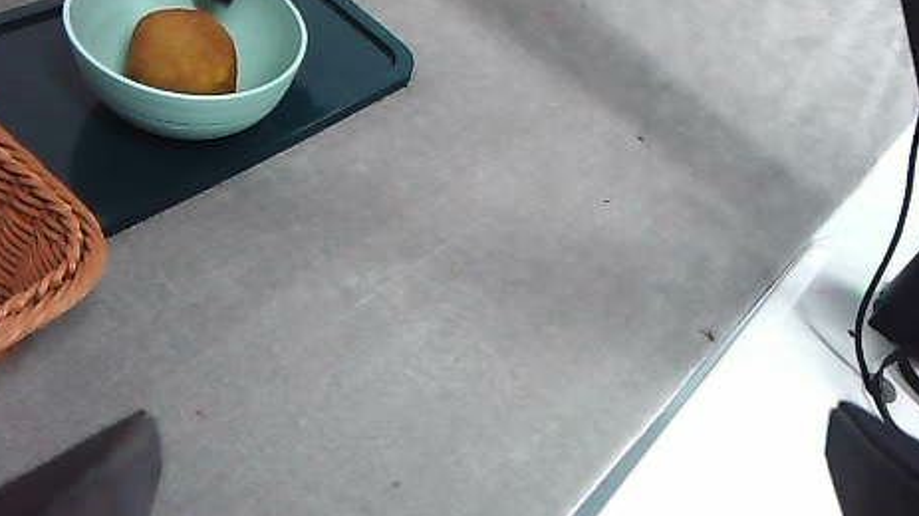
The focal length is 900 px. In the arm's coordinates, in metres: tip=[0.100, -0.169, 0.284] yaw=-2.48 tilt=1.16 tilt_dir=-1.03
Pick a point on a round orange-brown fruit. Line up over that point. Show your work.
Round orange-brown fruit: pixel (179, 48)
Where the gripper would land: below the picture
Error right in the picture ≈ -0.121 m
Error up in the picture ≈ 0.333 m
Picture right, in the arm's axes = (cos(yaw), sin(yaw)) = (cos(-2.48), sin(-2.48)) = (-0.789, -0.614)
Picture up, in the arm's axes = (-sin(yaw), cos(yaw)) = (0.614, -0.789)
Move = error right · picture right + error up · picture up = -0.121 · (-0.789, -0.614) + 0.333 · (0.614, -0.789) = (0.300, -0.188) m
Target = tip + move = (0.100, -0.169) + (0.300, -0.188) = (0.400, -0.357) m
Distance to move = √(0.300² + (-0.188)²) = 0.354 m
Lined up already (within 0.02 m)? 0.354 ≥ 0.02, so no
